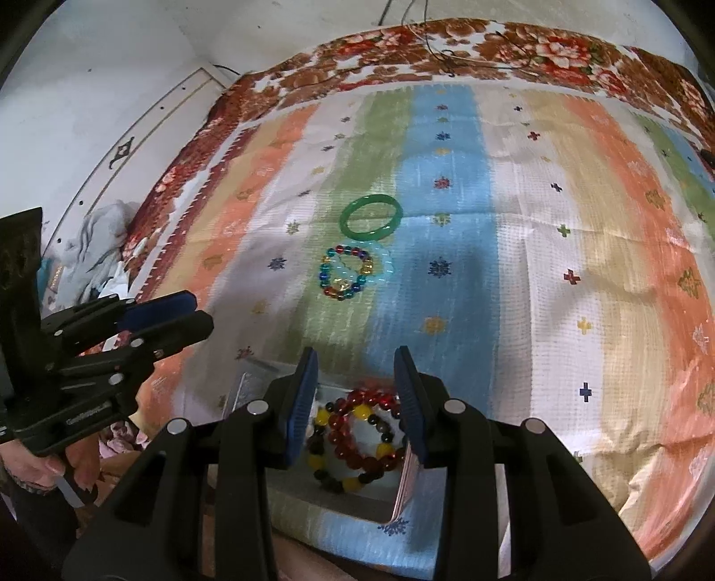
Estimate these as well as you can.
What's the z-distance of the surface at [532, 209] from the camera?
Options: 53.6 centimeters | 24.9 centimeters | 115.5 centimeters | 248.6 centimeters
Answer:
24.9 centimeters
Which has the larger depth value, the surface at [439, 188] or the surface at [512, 235]?
Options: the surface at [512, 235] | the surface at [439, 188]
Answer:
the surface at [439, 188]
If I'm looking through this camera, how far away is the surface at [213, 315]?
Options: 31.6 centimeters | 19.0 centimeters
Answer:
31.6 centimeters
What is the Euclidean distance between the surface at [328, 147] and the surface at [532, 209]?
Options: 16.2 centimeters | 7.8 centimeters | 33.5 centimeters | 3.8 centimeters
Answer:
33.5 centimeters
distance the surface at [333, 175] and the surface at [213, 315]
Options: 13.8 centimeters | 25.4 centimeters | 47.0 centimeters | 7.5 centimeters
Answer:
25.4 centimeters
distance the surface at [512, 235] and the surface at [439, 188]
Options: 10.6 centimeters | 20.5 centimeters | 39.8 centimeters
Answer:
10.6 centimeters
Need depth of the surface at [328, 147] from the camera.
Options: 11.3 centimeters | 42.3 centimeters | 21.9 centimeters
Answer:
42.3 centimeters
What's the depth to the surface at [333, 175]?
Options: 54.5 centimeters | 37.4 centimeters
Answer:
37.4 centimeters
